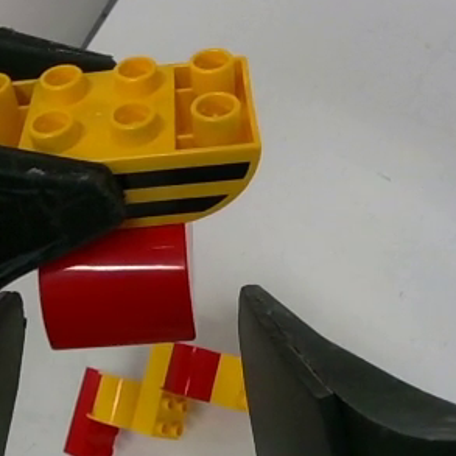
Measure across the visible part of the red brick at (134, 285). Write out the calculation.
Physical size ≈ 3.1 cm
Edges: (39, 293), (188, 282)
Size in pixels = √((188 − 39)² + (293 − 282)²) = 149 px
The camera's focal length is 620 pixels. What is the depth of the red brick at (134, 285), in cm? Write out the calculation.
Distance = focal length × physical size / size in pixels = 620 × 3.1 / 149 = 12.9 cm
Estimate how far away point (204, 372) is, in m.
0.39
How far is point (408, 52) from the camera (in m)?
0.42
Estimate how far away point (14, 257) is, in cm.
12.4
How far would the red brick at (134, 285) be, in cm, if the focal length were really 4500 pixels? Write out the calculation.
Distance = focal length × physical size / size in pixels = 4500 × 3.1 / 149 = 93.6 cm
